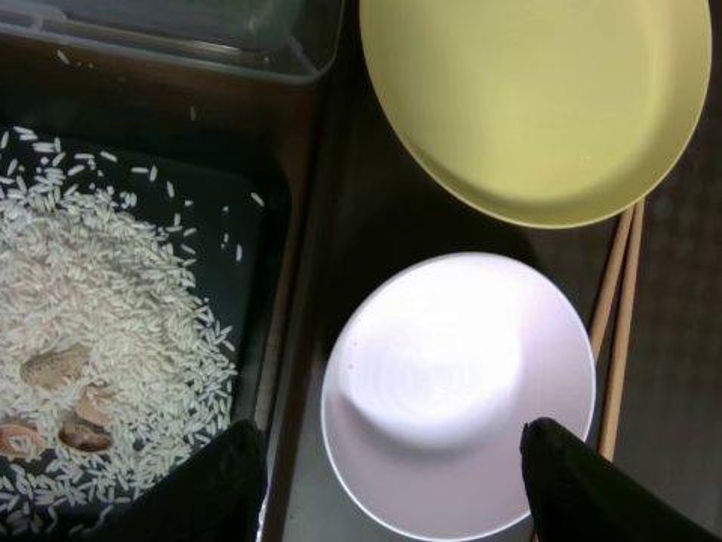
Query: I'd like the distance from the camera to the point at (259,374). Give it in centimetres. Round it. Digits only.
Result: 23
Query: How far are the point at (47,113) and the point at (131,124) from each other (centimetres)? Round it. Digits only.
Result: 3
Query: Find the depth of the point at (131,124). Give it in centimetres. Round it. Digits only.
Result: 21
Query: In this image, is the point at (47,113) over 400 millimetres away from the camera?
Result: no
